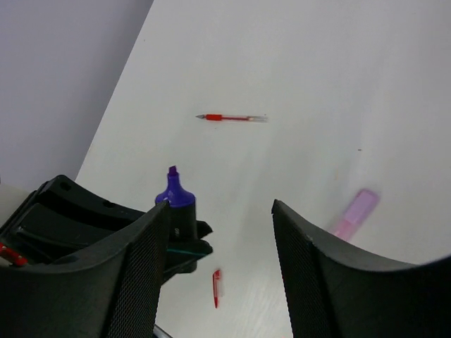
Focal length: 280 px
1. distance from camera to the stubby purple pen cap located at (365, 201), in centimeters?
32.8 cm
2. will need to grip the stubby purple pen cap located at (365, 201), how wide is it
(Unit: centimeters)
2.4 cm
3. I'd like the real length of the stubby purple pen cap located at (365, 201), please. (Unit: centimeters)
4.6 cm
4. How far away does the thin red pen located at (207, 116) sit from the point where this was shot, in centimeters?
48.8 cm
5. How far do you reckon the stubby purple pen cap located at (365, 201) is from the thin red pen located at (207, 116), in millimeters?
287 mm
